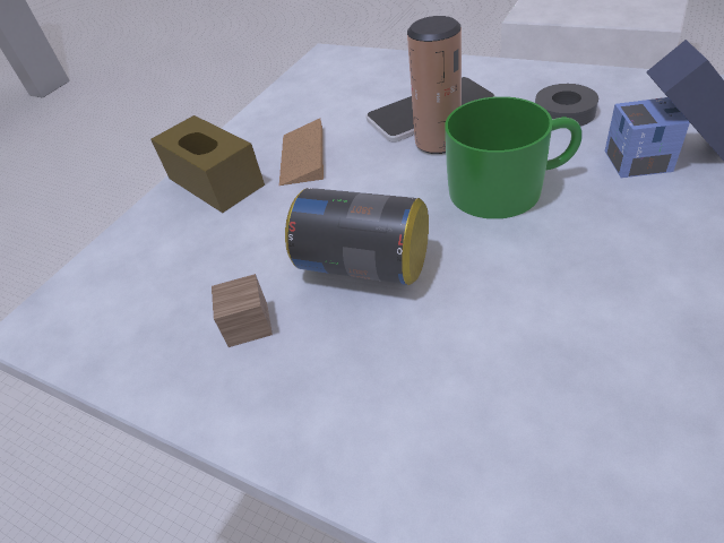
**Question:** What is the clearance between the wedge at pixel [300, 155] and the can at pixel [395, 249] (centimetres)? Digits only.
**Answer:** 9

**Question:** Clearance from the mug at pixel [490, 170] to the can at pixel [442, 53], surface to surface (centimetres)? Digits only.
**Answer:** 3

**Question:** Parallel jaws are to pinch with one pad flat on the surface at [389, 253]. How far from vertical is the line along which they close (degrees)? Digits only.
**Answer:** 65

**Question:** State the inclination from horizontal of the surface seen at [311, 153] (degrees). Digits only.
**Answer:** 18

